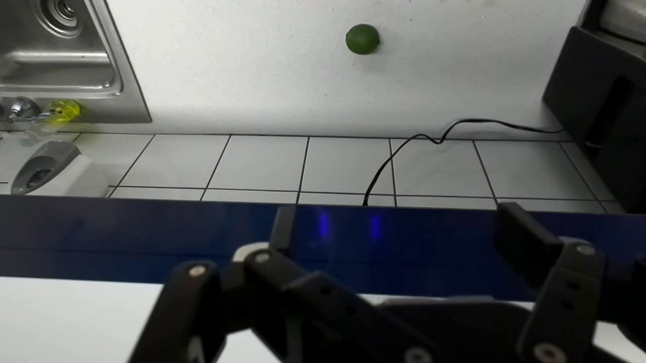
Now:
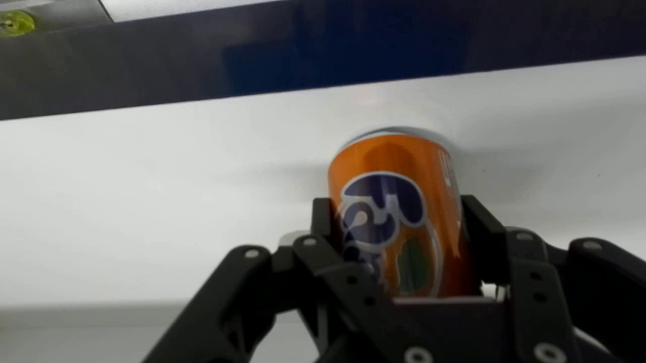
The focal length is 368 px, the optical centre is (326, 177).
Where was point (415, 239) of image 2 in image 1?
out of view
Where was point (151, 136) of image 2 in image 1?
hidden
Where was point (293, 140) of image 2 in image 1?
hidden
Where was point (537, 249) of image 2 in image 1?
on the gripper
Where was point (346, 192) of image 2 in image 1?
out of view
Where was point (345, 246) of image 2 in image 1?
out of view
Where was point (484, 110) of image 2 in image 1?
hidden
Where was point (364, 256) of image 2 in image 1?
out of view
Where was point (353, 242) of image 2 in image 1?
out of view
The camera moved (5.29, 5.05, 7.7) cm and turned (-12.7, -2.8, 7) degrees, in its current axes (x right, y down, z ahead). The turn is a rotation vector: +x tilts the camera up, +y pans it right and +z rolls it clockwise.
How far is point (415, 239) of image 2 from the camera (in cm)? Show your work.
Same point in image 1: out of view, so can't triangulate
Depth by eye: about 13.0 cm
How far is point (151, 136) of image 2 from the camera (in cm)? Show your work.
Same point in image 1: hidden, so can't triangulate
Depth by eye: about 17.0 cm
